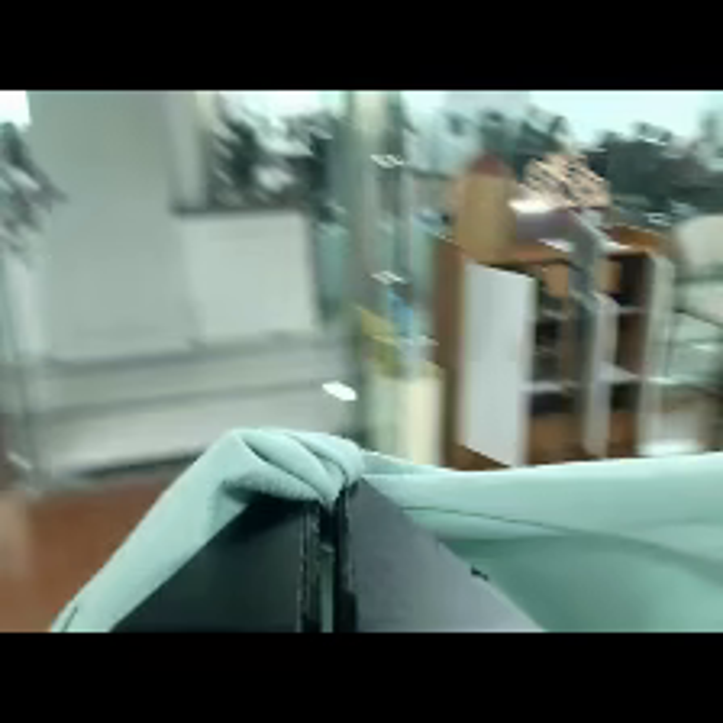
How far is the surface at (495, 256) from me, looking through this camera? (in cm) About 223.5 centimetres.
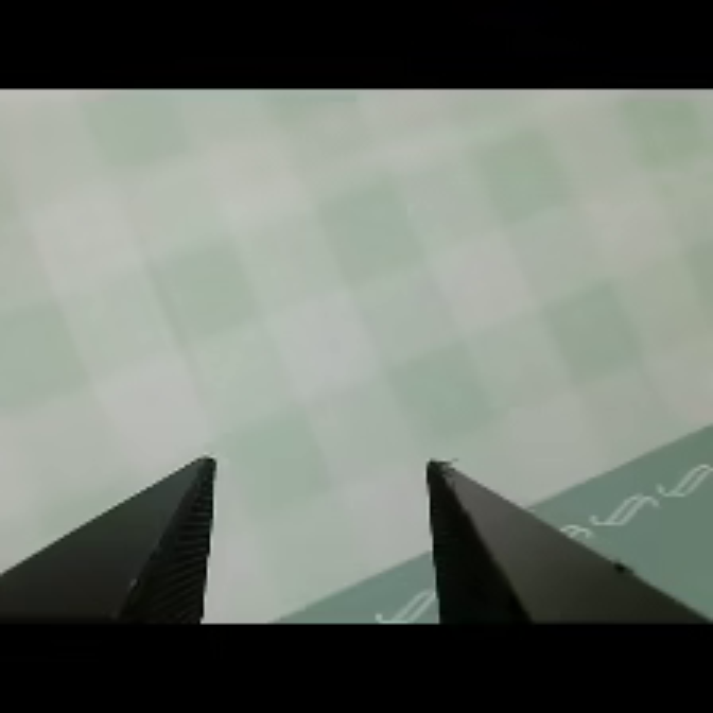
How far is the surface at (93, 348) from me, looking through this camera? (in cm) About 32.4 centimetres.
